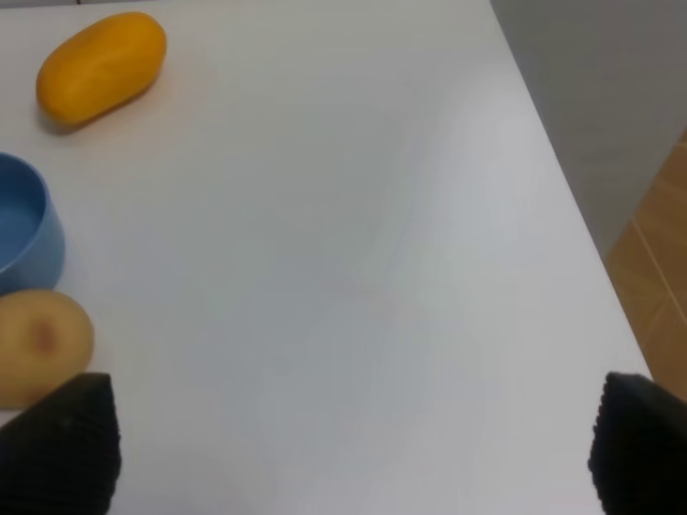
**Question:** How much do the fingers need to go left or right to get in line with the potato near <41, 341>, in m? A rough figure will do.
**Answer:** 0.16 left

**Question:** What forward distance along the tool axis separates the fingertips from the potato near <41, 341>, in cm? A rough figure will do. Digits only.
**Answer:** 21

